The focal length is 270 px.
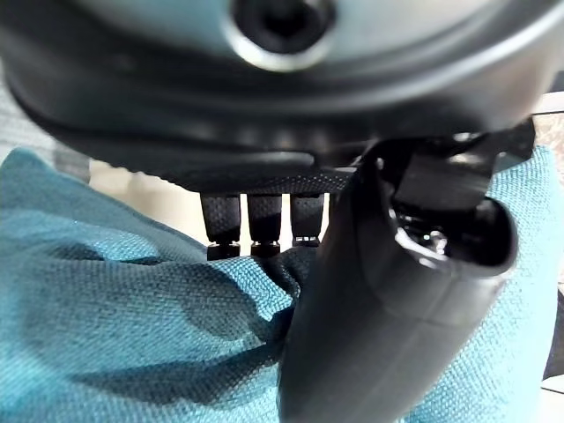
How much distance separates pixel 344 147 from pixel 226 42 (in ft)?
0.117

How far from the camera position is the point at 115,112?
6.1 centimetres

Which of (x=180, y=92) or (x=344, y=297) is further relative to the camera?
(x=344, y=297)

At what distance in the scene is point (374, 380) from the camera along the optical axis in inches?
3.36

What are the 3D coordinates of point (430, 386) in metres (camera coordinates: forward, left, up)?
(0.091, -0.046, -0.056)

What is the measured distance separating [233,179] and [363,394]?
8.4cm

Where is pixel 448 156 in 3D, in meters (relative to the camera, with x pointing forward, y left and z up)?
(0.065, -0.037, 0.016)

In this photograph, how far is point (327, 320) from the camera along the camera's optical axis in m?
0.084

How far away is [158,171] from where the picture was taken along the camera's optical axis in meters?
0.083

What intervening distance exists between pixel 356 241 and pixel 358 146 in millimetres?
25

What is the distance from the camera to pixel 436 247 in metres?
0.068

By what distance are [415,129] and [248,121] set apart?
3.8 centimetres

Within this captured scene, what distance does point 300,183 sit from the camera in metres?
0.098

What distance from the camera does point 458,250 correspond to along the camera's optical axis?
73 millimetres

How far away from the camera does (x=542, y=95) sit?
2.40 inches

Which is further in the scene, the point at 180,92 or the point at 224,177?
the point at 224,177

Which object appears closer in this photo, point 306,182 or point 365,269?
point 365,269

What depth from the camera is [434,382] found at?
0.293ft

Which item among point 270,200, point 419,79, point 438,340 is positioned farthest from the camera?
point 270,200

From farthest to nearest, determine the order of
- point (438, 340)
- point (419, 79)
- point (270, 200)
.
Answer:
1. point (270, 200)
2. point (438, 340)
3. point (419, 79)

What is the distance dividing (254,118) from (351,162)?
0.106 ft

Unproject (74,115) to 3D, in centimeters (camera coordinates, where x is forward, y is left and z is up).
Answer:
(6.2, 5.1, 2.5)

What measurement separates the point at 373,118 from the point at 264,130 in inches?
0.97
